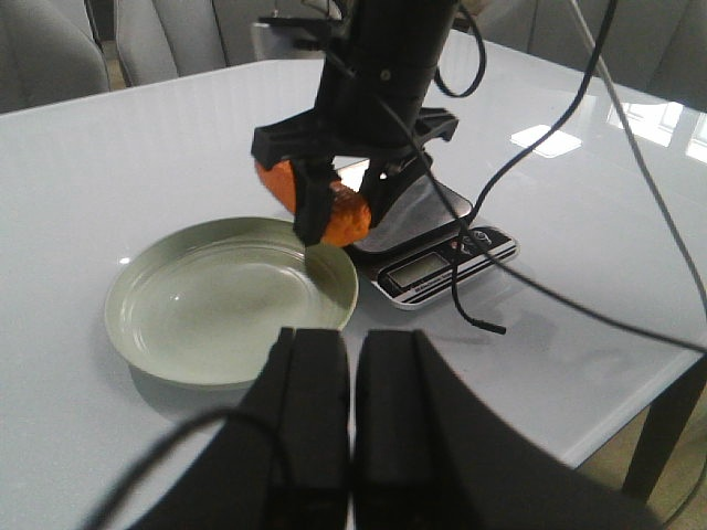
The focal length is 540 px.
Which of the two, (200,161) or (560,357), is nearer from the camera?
(560,357)

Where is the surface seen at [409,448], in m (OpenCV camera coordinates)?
(0.008, 0.031, 0.081)

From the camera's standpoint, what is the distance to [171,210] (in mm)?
576

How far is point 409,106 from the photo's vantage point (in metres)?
0.326

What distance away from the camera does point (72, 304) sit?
1.500ft

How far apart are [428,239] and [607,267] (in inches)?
6.73

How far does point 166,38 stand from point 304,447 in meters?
1.163

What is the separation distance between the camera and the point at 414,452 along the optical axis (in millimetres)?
81

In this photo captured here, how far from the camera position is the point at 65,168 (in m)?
0.649

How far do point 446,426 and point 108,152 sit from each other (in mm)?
696

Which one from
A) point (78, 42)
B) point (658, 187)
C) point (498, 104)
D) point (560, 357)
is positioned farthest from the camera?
point (78, 42)

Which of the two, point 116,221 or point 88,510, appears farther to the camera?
point 116,221

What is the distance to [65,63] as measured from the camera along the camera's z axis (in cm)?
94.8

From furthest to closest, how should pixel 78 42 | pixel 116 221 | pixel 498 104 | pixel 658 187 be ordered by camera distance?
pixel 78 42
pixel 498 104
pixel 658 187
pixel 116 221

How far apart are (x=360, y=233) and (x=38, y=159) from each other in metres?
0.490

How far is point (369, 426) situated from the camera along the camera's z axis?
8.5 centimetres

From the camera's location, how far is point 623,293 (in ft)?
1.566

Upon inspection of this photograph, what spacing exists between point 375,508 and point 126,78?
1.083m

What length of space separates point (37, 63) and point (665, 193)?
0.991m

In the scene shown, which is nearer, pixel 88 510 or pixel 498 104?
pixel 88 510

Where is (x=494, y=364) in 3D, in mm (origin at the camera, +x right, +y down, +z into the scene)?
(105, 94, 410)

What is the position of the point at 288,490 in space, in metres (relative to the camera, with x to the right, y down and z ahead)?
(-0.009, 0.033, 0.072)

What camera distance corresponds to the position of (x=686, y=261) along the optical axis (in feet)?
1.685
